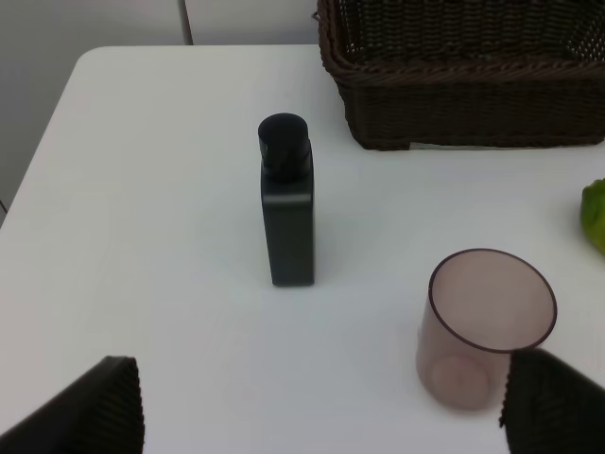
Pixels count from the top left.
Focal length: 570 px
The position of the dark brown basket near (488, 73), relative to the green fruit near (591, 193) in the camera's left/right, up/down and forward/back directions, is 7.8 cm to the left, 9.2 cm up and 0.0 cm forward.
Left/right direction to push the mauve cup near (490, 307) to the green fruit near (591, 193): right.
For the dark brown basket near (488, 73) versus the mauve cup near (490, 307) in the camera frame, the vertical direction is up.
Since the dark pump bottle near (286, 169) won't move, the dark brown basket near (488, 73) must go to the left in the image to meet it.
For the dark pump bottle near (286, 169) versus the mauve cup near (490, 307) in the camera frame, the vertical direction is up.
